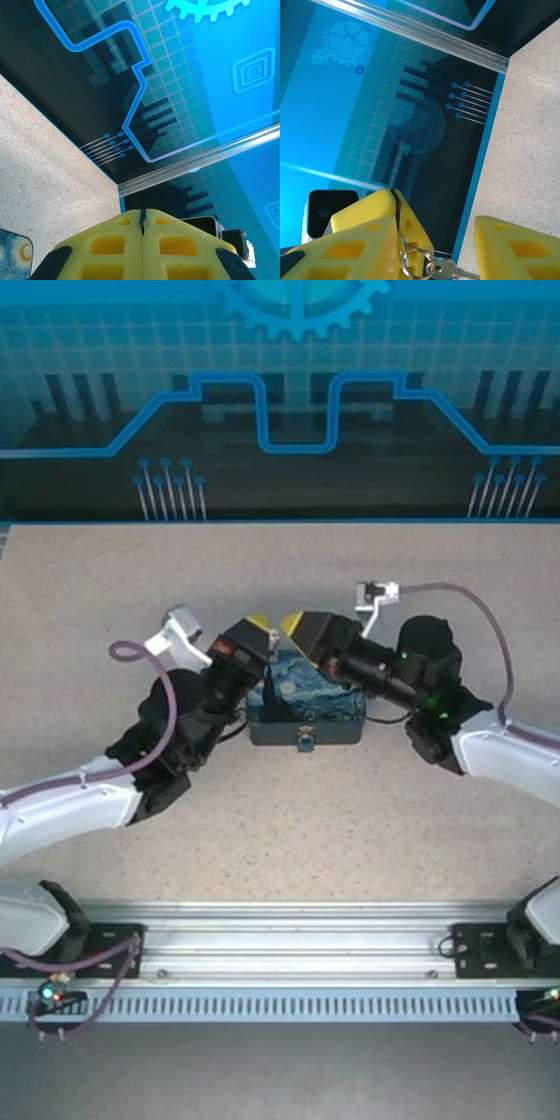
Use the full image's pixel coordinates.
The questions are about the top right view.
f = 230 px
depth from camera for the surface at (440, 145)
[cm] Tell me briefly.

72.3 centimetres or so.

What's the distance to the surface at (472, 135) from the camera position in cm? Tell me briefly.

74.1 centimetres, roughly.

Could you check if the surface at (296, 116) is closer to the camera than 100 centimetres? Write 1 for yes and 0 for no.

1

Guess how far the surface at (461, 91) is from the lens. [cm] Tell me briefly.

About 74.6 centimetres from the camera.

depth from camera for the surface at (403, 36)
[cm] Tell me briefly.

73.0 centimetres.

